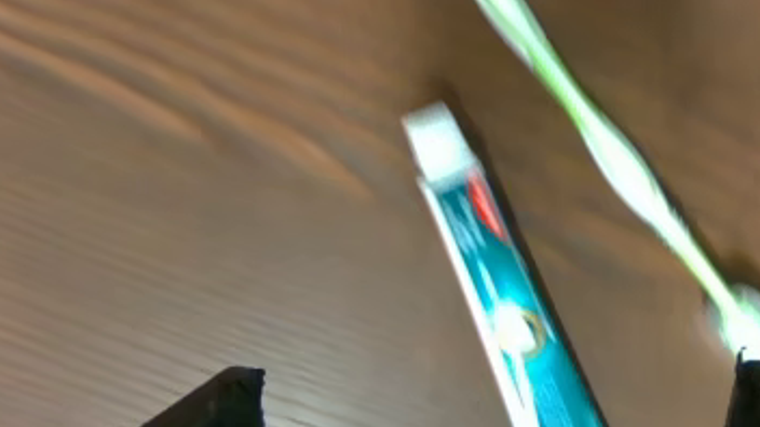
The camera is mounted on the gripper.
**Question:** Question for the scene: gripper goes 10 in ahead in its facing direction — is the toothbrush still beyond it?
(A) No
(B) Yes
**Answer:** A

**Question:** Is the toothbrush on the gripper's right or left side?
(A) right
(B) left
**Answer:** A

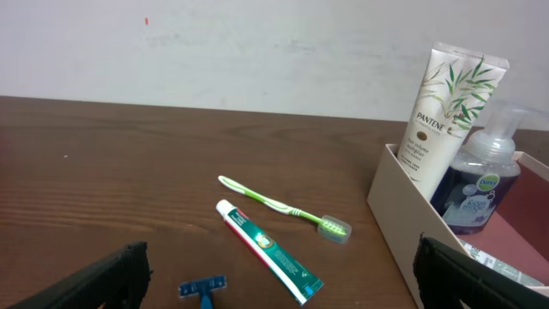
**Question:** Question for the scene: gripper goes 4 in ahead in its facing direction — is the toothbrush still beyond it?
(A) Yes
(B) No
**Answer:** A

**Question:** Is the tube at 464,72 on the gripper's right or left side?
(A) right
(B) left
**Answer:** A

